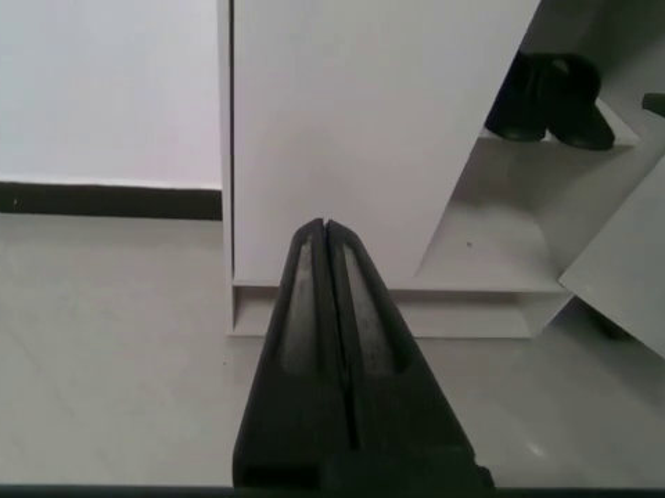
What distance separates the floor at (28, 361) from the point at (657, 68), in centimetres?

90.6 centimetres

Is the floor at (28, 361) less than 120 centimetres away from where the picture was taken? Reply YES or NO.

YES

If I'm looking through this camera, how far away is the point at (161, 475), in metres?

0.557 metres

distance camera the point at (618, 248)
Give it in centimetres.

61.1 centimetres

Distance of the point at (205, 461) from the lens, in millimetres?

582 millimetres

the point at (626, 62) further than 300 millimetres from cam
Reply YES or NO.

YES

